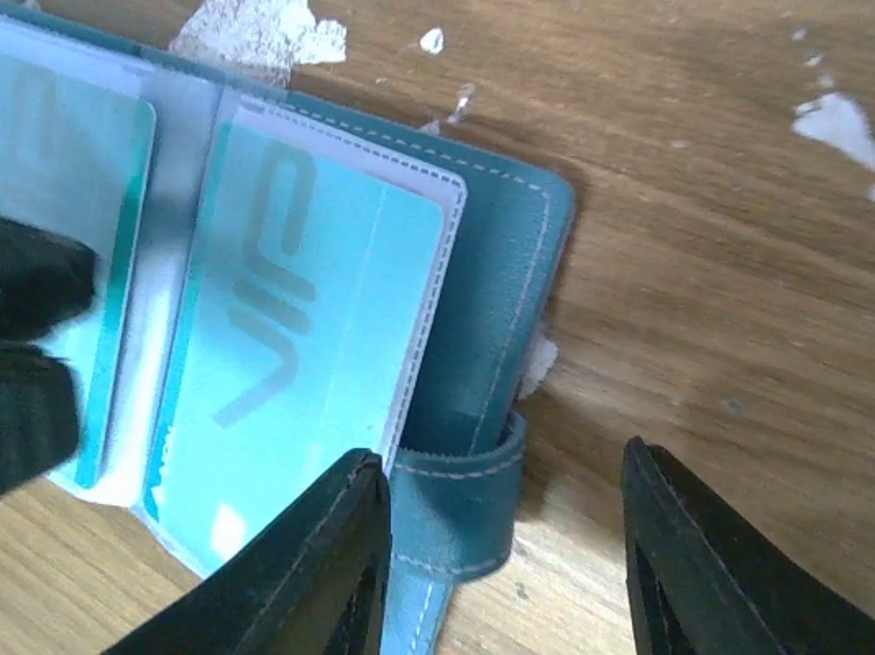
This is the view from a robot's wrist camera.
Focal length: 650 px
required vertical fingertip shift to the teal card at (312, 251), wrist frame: up by 2.5 cm
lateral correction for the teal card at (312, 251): left
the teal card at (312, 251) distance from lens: 10.9 cm
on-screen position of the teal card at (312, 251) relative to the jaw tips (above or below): above
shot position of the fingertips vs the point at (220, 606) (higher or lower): higher
